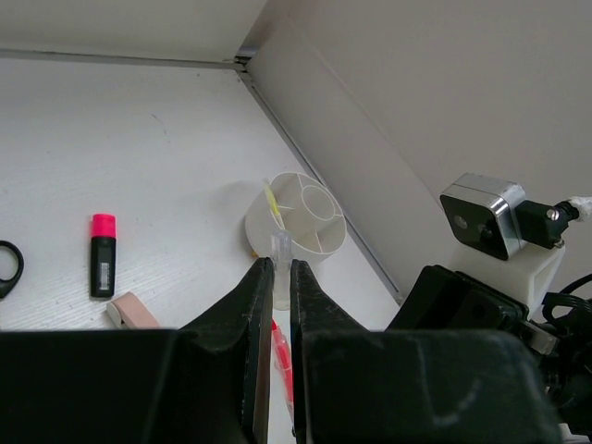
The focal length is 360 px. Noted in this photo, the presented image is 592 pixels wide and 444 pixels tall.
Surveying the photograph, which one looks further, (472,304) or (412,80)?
(412,80)

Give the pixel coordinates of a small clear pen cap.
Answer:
[281,254]

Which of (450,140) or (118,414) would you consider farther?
(450,140)

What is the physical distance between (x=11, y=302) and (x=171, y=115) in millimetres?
385

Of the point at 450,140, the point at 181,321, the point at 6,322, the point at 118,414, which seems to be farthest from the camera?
the point at 450,140

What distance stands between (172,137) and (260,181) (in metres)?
0.170

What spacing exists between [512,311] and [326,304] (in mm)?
134

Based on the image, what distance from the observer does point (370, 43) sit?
710 millimetres

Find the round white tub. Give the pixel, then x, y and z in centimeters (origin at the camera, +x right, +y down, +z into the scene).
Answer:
(319, 237), at (3.3, 1.6, 57.7)

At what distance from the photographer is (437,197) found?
0.707m

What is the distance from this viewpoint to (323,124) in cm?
81.8

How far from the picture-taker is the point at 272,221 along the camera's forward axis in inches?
19.92

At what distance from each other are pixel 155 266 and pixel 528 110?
622mm

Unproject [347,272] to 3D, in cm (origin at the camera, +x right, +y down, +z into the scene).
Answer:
(9.2, 8.5, 68.6)

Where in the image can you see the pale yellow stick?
[272,204]

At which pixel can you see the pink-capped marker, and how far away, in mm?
[102, 254], 422 mm

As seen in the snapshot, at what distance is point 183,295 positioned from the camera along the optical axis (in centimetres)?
47.1

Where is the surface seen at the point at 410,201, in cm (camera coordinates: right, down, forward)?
(22.8, -5.4, 74.1)

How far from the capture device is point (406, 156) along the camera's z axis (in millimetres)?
724

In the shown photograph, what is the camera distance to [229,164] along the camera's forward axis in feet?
2.129

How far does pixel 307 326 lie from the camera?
3.12 inches
